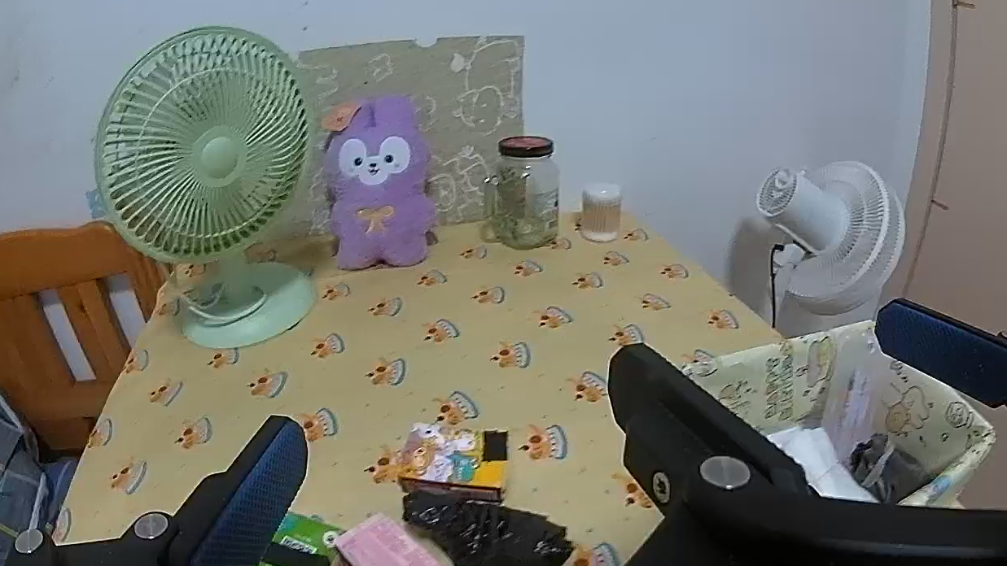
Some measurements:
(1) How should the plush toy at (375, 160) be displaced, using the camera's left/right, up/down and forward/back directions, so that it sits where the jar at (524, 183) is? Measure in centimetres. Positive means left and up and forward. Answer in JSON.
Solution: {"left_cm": -18.7, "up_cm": -2.5, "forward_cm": 3.9}
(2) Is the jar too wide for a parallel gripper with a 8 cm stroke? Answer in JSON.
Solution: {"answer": true}
